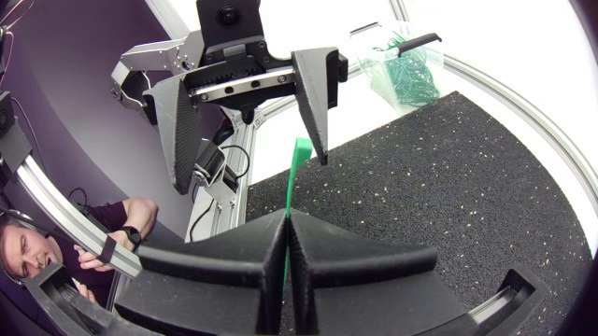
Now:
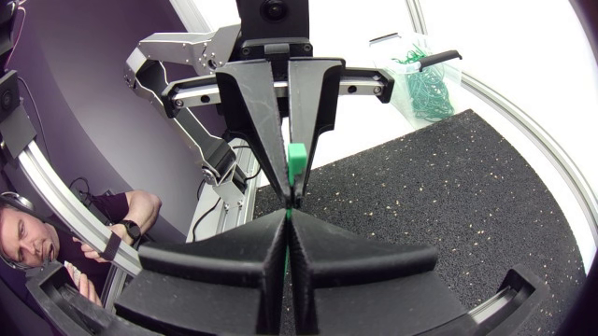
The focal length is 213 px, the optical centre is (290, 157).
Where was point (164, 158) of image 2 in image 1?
[160, 165]
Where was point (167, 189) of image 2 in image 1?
[162, 195]
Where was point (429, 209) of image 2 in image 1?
[418, 193]
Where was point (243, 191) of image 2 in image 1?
[234, 190]
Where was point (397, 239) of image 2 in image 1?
[387, 225]
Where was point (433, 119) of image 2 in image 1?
[418, 103]
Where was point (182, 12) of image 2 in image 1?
[165, 21]
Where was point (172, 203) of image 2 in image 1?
[168, 208]
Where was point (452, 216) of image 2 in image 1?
[442, 198]
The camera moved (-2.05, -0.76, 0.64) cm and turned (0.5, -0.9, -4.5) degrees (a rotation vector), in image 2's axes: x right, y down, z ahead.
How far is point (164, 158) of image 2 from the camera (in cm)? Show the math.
Match in image 1: (160, 165)
Lens distortion: too large to triangulate
Depth ≈ 147.2 cm
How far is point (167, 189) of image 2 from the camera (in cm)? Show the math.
Match in image 1: (162, 195)
Lens distortion: too large to triangulate
Depth ≈ 140.1 cm
